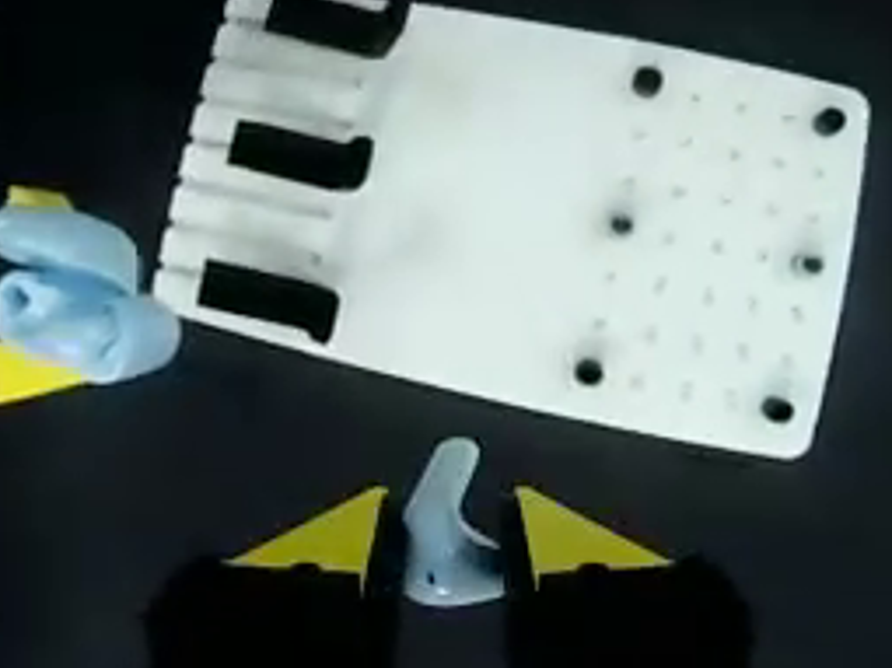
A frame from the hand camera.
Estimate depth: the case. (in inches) Looks like 6.6 in.
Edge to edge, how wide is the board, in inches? Just about 6.2 in.
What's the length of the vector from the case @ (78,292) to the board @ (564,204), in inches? approx 7.5 in
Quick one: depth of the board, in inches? I'd estimate 11.8 in.
